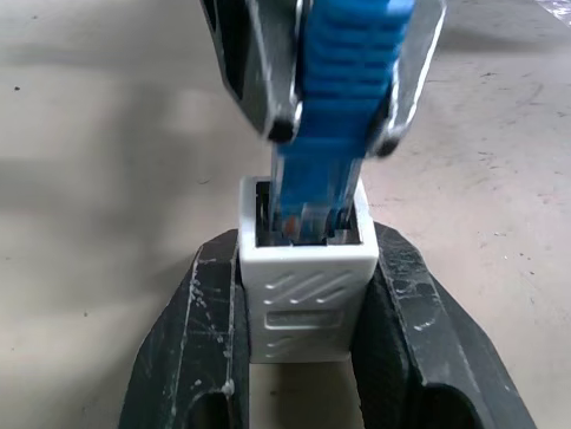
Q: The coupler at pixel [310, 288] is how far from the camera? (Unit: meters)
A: about 0.075 m
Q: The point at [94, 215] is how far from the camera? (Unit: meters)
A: about 0.111 m
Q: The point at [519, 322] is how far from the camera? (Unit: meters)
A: about 0.104 m
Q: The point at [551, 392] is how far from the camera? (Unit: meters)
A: about 0.093 m
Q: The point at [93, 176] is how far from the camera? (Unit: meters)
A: about 0.120 m
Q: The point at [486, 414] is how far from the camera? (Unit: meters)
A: about 0.059 m
